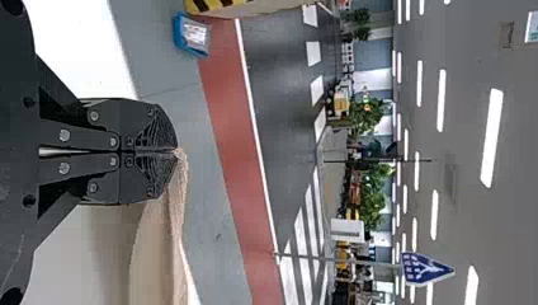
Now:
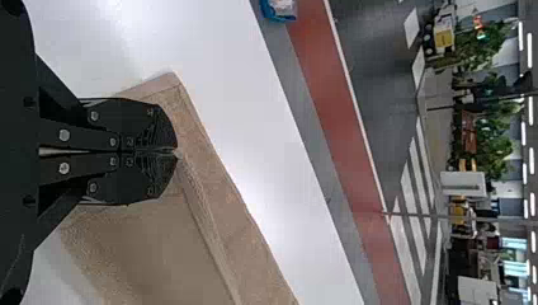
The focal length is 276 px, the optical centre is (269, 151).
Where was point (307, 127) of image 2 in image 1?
[205, 161]
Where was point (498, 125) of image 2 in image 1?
[376, 182]
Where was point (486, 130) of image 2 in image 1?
[368, 186]
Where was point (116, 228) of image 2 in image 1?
out of view
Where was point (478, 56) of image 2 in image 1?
[365, 123]
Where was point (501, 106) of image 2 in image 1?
[380, 167]
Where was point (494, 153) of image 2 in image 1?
[372, 206]
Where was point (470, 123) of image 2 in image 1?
[357, 179]
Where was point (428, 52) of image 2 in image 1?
[329, 113]
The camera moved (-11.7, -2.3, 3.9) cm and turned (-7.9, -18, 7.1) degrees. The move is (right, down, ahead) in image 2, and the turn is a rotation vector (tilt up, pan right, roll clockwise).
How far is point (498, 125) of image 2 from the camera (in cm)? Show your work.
Match in image 1: (376, 182)
Lens distortion: small
Corrected for the turn = (376, 182) rotated by (7.9, 18, -7.1) degrees = (495, 124)
Disparity in x = 495 - 498 = -3 px, too small to triangulate
Estimated depth: about 868.3 cm
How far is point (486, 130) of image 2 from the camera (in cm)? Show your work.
Match in image 1: (368, 186)
Lens distortion: small
Corrected for the turn = (368, 186) rotated by (7.9, 18, -7.1) degrees = (484, 130)
Disparity in x = 484 - 486 = -2 px, too small to triangulate
Estimated depth: about 877.8 cm
